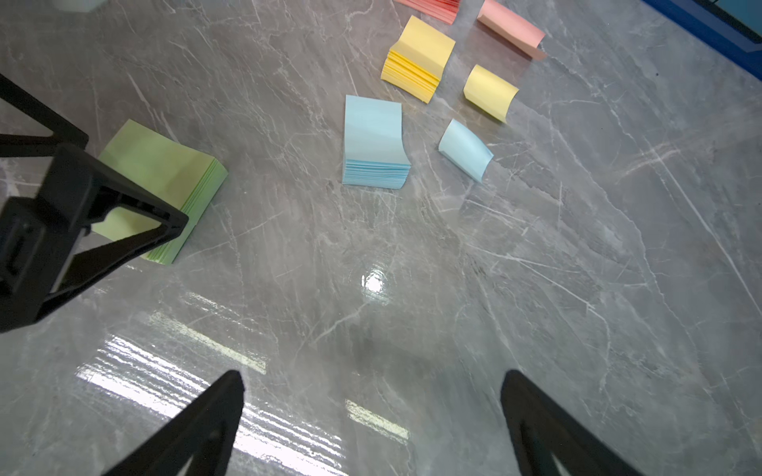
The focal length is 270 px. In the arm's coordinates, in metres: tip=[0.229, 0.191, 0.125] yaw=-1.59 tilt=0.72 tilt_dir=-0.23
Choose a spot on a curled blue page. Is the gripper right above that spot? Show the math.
Curled blue page: at (461, 146)
Going straight down, the gripper lands at: (347, 339)
Offset right in the image ~ 0.104 m
Offset up in the image ~ 0.160 m
Image right, in the arm's axes = (cos(yaw), sin(yaw)) = (cos(-1.59), sin(-1.59)) = (-0.019, -1.000)
Image up, in the arm's axes = (-sin(yaw), cos(yaw)) = (1.000, -0.019)
Move = offset right * image right + offset up * image up = 0.104 * (-0.019, -1.000) + 0.160 * (1.000, -0.019) = (0.158, -0.107) m
New position = tip + move = (0.229, 0.191) + (0.158, -0.107) = (0.387, 0.084) m
Length of the move = sqrt(0.158**2 + (-0.107)**2) = 0.191 m
Lined up (within 0.02 m)? 0.191 >= 0.02, so no
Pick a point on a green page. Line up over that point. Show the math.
Green page: at (160, 164)
Going straight down, the gripper lands at: (347, 339)
Offset right in the image ~ -0.140 m
Offset up in the image ~ 0.115 m
Image right, in the arm's axes = (cos(yaw), sin(yaw)) = (cos(-1.59), sin(-1.59)) = (-0.019, -1.000)
Image up, in the arm's axes = (-sin(yaw), cos(yaw)) = (1.000, -0.019)
Move = offset right * image right + offset up * image up = -0.140 * (-0.019, -1.000) + 0.115 * (1.000, -0.019) = (0.118, 0.138) m
New position = tip + move = (0.229, 0.191) + (0.118, 0.138) = (0.347, 0.329) m
Length of the move = sqrt(0.118**2 + 0.138**2) = 0.182 m
Lined up before the move (within 0.02 m)? 0.182 >= 0.02, so no
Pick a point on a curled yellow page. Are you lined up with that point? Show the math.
Curled yellow page: at (488, 90)
Going straight down, the gripper lands at: (347, 339)
Offset right in the image ~ 0.140 m
Offset up in the image ~ 0.226 m
Image right, in the arm's axes = (cos(yaw), sin(yaw)) = (cos(-1.59), sin(-1.59)) = (-0.019, -1.000)
Image up, in the arm's axes = (-sin(yaw), cos(yaw)) = (1.000, -0.019)
Move = offset right * image right + offset up * image up = 0.140 * (-0.019, -1.000) + 0.226 * (1.000, -0.019) = (0.223, -0.144) m
New position = tip + move = (0.229, 0.191) + (0.223, -0.144) = (0.452, 0.047) m
Length of the move = sqrt(0.223**2 + (-0.144)**2) = 0.265 m
Lined up (within 0.02 m)? 0.265 >= 0.02, so no
